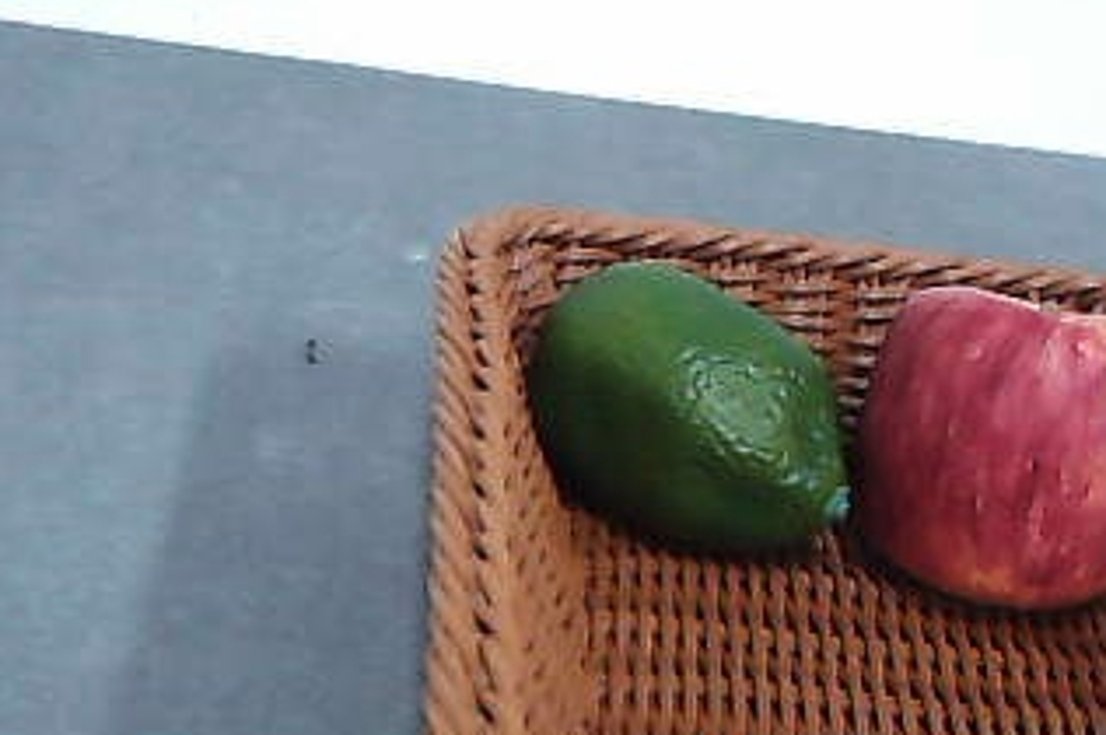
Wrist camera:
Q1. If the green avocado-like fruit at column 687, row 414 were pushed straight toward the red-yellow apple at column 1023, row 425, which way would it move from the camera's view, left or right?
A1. right

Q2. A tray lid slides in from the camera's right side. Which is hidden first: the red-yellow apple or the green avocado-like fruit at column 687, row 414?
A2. the red-yellow apple

